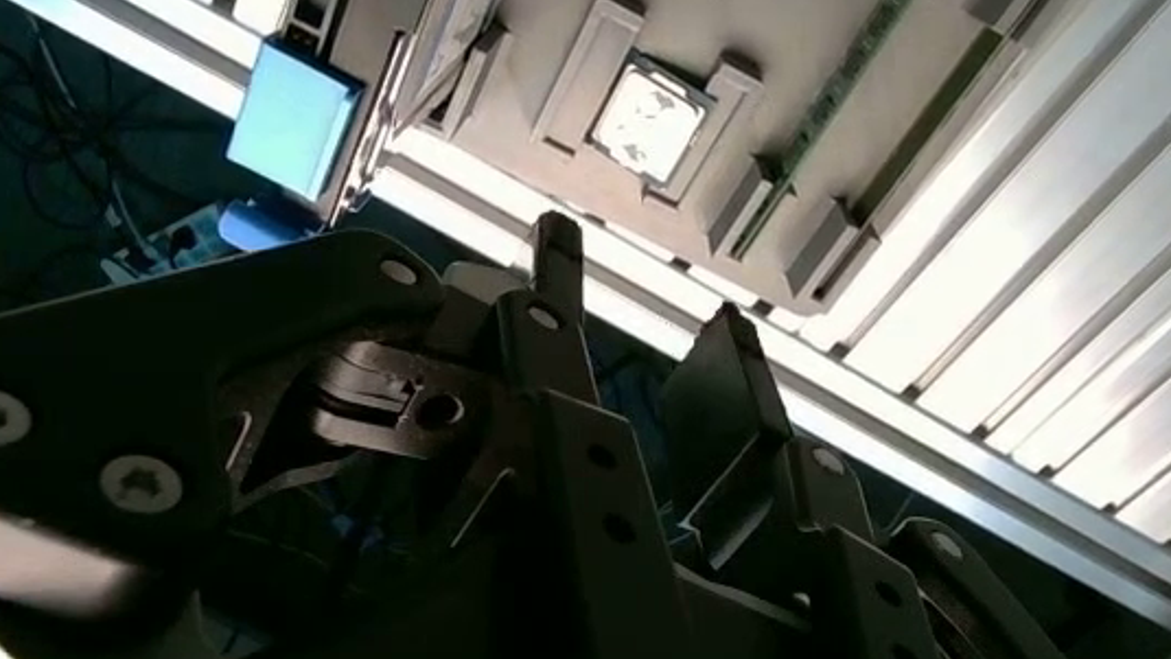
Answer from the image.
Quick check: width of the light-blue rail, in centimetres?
Looks like 2.1 cm.

